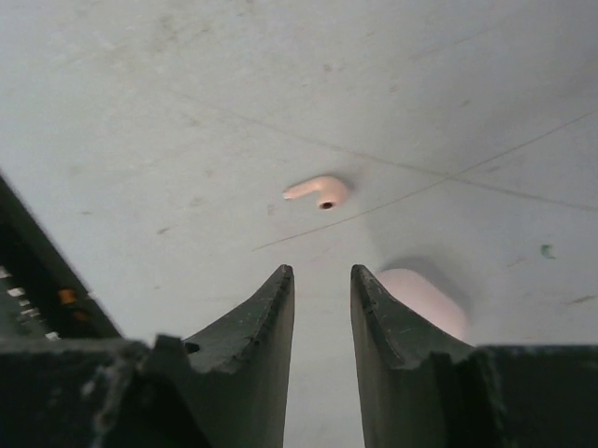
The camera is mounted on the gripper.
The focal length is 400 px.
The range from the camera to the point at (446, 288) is nine inches.
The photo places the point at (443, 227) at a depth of nine inches.
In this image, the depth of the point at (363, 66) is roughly seven inches.
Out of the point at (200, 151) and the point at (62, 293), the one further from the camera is the point at (62, 293).
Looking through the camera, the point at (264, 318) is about four inches away.
